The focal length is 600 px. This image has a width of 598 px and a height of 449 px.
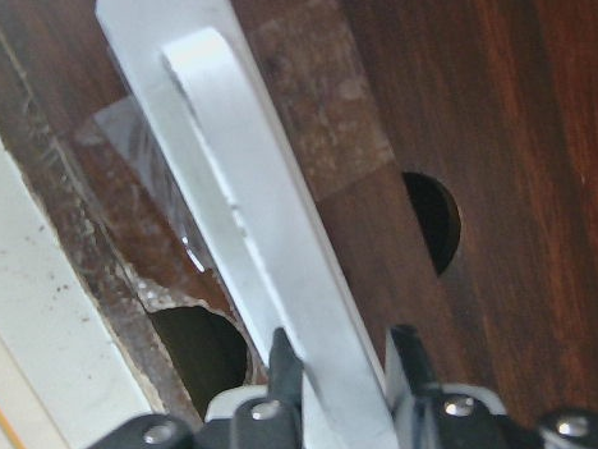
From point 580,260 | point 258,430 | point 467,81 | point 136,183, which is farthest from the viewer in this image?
point 580,260

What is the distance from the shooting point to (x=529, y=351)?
21.0 centimetres

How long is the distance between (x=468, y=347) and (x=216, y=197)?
107 mm

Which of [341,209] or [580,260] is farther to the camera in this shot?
[580,260]

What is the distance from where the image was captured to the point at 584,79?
0.190 m

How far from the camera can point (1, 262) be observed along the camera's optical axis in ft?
0.545

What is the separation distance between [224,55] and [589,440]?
0.095m

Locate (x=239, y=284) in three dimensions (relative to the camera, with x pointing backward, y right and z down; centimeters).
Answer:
(-15.5, -1.5, 1.5)

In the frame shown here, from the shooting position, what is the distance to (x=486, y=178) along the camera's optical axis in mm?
190

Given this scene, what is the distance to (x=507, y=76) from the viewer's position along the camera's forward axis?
18.4cm

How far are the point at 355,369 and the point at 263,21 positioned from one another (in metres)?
0.091

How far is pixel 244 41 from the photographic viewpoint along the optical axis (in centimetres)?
14.1

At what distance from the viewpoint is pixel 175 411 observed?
0.182 meters

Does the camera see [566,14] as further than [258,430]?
Yes

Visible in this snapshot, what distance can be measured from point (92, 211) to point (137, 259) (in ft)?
0.058

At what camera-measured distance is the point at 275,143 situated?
0.402ft

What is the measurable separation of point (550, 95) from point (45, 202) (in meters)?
0.154

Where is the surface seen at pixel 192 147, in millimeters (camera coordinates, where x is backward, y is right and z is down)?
(-143, -26, -18)

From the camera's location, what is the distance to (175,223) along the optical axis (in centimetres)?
16.3

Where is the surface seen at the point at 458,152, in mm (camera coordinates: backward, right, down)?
(-186, 50, -22)

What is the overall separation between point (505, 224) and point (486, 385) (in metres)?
0.057

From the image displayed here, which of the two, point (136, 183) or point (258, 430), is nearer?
point (258, 430)

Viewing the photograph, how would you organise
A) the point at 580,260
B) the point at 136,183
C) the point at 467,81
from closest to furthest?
the point at 136,183
the point at 467,81
the point at 580,260
